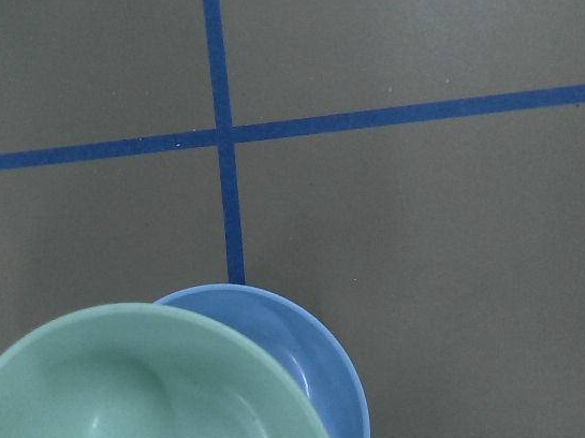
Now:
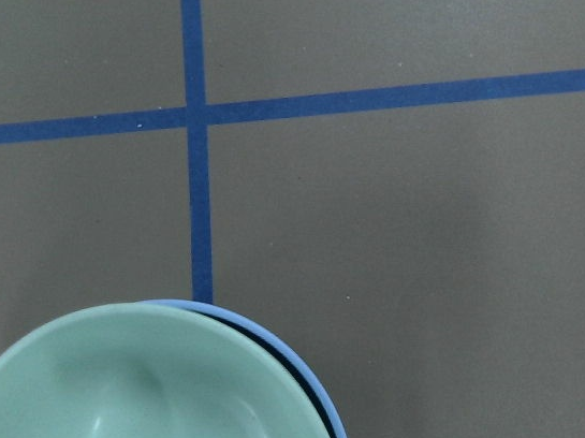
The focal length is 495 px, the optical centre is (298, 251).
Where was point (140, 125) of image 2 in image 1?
[178, 144]
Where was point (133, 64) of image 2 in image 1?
[170, 94]
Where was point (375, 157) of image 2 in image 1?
[372, 165]
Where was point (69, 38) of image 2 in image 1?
[114, 73]
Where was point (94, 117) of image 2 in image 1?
[140, 139]
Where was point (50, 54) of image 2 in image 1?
[100, 87]
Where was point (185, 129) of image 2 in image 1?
[216, 147]
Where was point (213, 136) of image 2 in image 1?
[239, 153]
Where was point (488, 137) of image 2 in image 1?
[462, 147]
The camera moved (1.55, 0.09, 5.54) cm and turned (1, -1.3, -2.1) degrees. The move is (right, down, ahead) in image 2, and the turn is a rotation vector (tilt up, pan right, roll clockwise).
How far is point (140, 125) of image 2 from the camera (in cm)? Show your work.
Match in image 1: (178, 144)
Lens distortion: small
Corrected for the turn = (178, 144) rotated by (-1, 1.3, 2.1) degrees = (194, 149)
Disparity in x = 194 - 140 = 54 px
Pixels from centre = 194 - 298 = -104 px
Depth = (focal length × move right - pixels from centre × move ahead) / disparity = (495 × 1.55 - (-104) × 5.54) / 54 = (767.25 - (-576.16)) / 54 = 1343.41 / 54 = 24.9 cm
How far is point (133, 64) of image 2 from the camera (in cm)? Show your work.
Match in image 1: (170, 94)
Lens distortion: small
Corrected for the turn = (170, 94) rotated by (-1, 1.3, 2.1) degrees = (188, 100)
Disparity in x = 188 - 133 = 55 px
Pixels from centre = 188 - 298 = -110 px
Depth = (focal length × move right - pixels from centre × move ahead) / disparity = (495 × 1.55 - (-110) × 5.54) / 55 = (767.25 - (-609.4)) / 55 = 1376.65 / 55 = 25.0 cm
